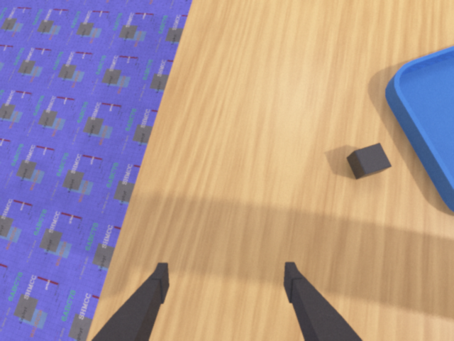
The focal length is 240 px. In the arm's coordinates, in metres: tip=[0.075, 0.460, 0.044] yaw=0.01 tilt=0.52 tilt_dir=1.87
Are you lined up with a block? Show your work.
Block: pixel (368, 161)
Going straight down, the gripper lands at: (239, 259)
Gap right in the image ≈ 0.118 m
Gap up in the image ≈ 0.085 m
Image right, in the arm's axes = (cos(yaw), sin(yaw)) = (cos(0.01), sin(0.01)) = (1.000, 0.010)
Image up, in the arm's axes = (-sin(yaw), cos(yaw)) = (-0.010, 1.000)
Move = gap right × image right + gap up × image up = 0.118 × (1.000, 0.010) + 0.085 × (-0.010, 1.000) = (0.117, 0.086) m
Target = tip + move = (0.075, 0.460) + (0.117, 0.086) = (0.192, 0.546) m
Distance to move = √(0.117² + 0.086²) = 0.145 m
Lined up (within 0.02 m)? 0.145 ≥ 0.02, so no
